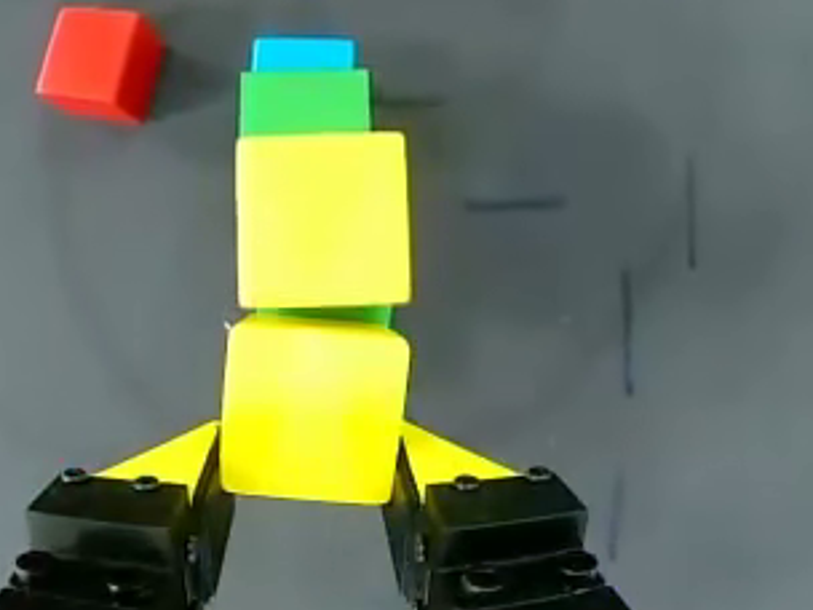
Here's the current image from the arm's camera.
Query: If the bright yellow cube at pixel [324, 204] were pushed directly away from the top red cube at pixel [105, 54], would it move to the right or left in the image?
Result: right
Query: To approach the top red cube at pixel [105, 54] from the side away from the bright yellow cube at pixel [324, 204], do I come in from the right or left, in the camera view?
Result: left
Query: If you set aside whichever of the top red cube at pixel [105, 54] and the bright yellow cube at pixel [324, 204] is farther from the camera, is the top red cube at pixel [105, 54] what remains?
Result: no
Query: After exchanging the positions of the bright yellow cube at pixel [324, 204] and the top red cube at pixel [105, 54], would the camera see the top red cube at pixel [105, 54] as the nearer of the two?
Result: yes
